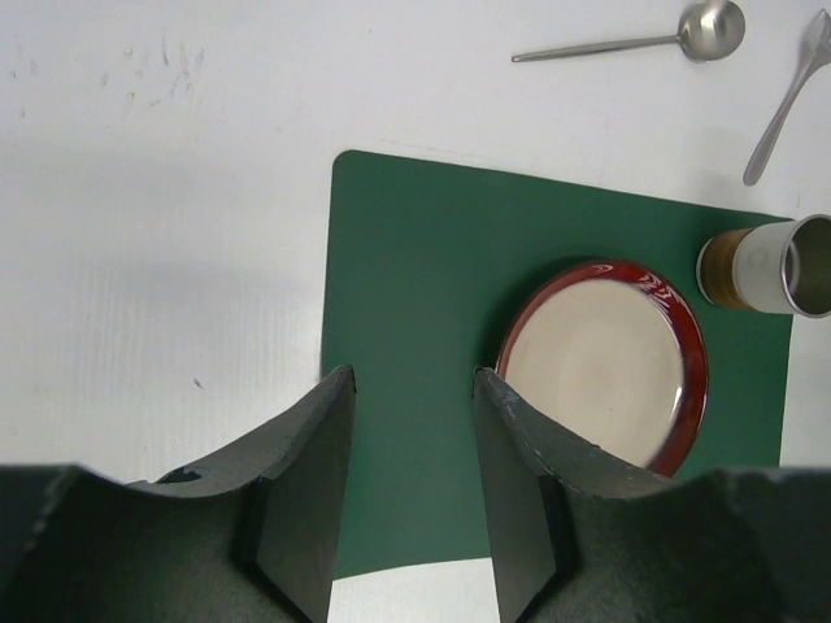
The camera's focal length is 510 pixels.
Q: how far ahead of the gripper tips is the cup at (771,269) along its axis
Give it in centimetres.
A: 18.3
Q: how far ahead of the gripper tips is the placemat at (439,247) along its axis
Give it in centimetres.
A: 19.4
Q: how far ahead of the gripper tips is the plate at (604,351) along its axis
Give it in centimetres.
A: 15.8
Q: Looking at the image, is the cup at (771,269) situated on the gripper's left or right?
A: right
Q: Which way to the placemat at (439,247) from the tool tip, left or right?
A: right
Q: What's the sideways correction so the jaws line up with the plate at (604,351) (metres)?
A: 0.151 to the right
